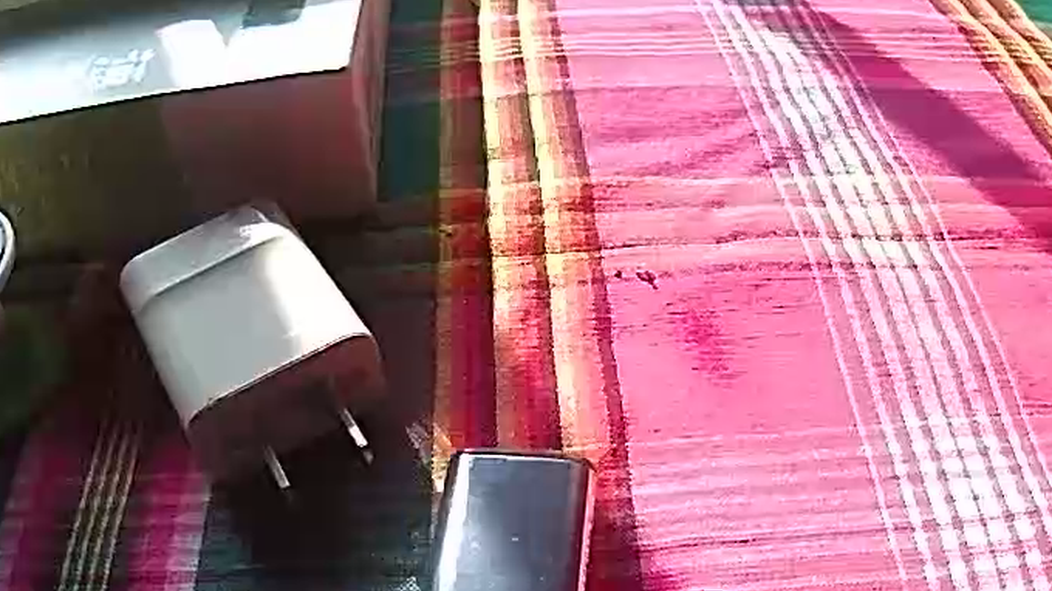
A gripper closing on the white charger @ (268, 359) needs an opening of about three centimetres.
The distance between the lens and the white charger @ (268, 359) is fourteen centimetres.
